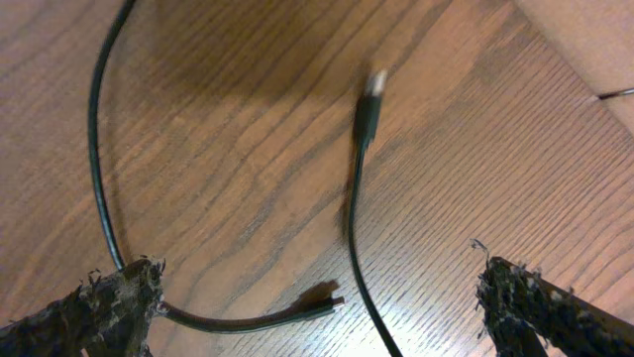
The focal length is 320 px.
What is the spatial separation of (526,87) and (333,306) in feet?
0.608

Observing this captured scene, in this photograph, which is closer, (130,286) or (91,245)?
(130,286)

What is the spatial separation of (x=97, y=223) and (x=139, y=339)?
135 millimetres

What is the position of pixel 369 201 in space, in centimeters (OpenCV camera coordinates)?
(3.4, 1.5, 20.1)

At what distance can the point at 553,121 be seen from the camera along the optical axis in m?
0.206

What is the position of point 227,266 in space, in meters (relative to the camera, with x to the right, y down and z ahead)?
(-0.053, 0.055, 0.197)

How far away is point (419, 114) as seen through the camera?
201 millimetres

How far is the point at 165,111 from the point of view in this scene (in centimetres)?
19.1

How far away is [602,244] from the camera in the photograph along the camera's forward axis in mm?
211

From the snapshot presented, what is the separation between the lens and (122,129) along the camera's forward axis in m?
0.190

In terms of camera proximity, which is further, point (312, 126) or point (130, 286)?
point (312, 126)

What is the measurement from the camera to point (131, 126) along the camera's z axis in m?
0.191

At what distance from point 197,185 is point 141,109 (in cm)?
5.6

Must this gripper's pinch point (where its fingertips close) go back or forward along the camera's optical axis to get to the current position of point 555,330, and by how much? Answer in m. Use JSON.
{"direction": "back", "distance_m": 0.033}

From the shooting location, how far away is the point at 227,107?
193 mm

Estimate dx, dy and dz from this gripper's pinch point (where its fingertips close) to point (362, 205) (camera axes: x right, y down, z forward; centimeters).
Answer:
(3.0, -1.7, 10.6)

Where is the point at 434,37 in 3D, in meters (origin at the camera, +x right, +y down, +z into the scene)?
(0.075, -0.087, 0.199)

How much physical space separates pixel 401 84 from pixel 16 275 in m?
0.259

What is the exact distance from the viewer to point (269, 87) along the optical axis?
0.194m

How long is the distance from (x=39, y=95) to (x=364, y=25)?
19.7 cm

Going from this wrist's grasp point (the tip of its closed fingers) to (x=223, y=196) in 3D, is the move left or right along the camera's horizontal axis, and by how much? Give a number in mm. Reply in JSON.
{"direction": "left", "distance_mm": 55}

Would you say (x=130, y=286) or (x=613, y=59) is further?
(x=613, y=59)

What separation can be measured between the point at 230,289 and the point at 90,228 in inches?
3.59

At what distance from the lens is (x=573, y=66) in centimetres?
20.4

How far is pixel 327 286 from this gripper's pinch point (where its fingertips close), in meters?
0.112
